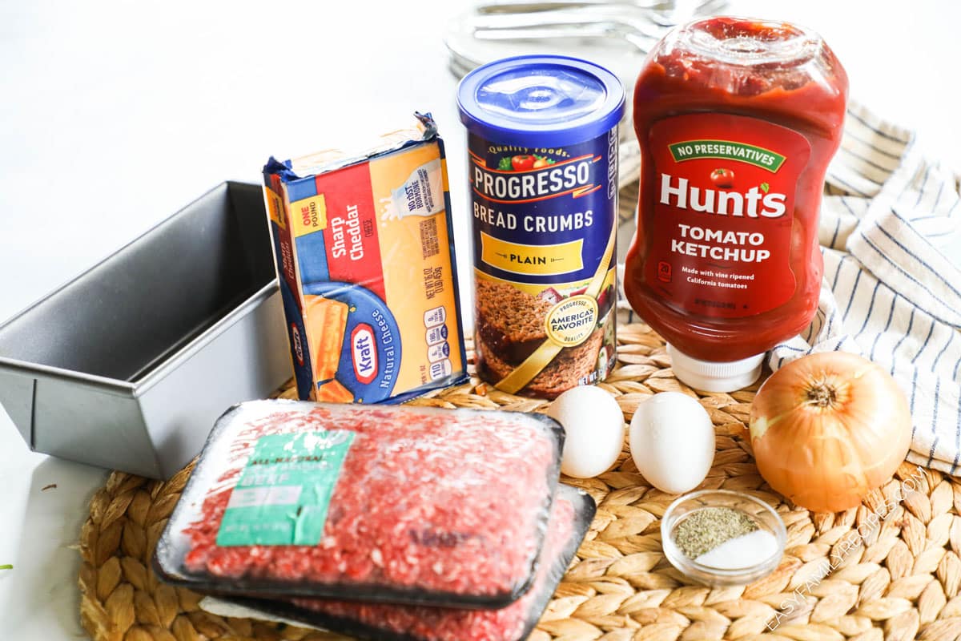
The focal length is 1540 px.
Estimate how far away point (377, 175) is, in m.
0.819
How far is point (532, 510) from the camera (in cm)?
72.5
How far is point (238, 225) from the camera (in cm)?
96.1
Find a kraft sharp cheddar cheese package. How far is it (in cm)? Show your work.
Position in the image: (367, 268)
Endpoints: (359, 152), (379, 400)
Size in pixels = √((379 - 359)² + (400 - 152)²) = 249 px
True size ≈ 13.6 cm
Depth = focal length · true size / size in pixels = 1540 · 13.6 / 249 = 84.1 cm
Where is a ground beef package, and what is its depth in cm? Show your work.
Position in the image: (365, 505)
Endpoints: (172, 516), (552, 496)
Size in pixels = √((552 - 172)² + (516 - 496)²) = 381 px
True size ≈ 18.0 cm
Depth = focal length · true size / size in pixels = 1540 · 18.0 / 381 = 72.8 cm
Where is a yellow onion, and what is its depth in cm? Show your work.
Position in the image: (830, 430)
Endpoints: (760, 471), (897, 386)
Size in pixels = √((897 - 760)² + (471 - 386)²) = 161 px
True size ≈ 8.2 cm
Depth = focal length · true size / size in pixels = 1540 · 8.2 / 161 = 78.4 cm
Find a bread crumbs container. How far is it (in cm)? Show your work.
Position in the image: (544, 220)
Endpoints: (541, 56), (544, 396)
Size in pixels = √((544 - 541)² + (396 - 56)²) = 340 px
True size ≈ 18.4 cm
Depth = focal length · true size / size in pixels = 1540 · 18.4 / 340 = 83.3 cm
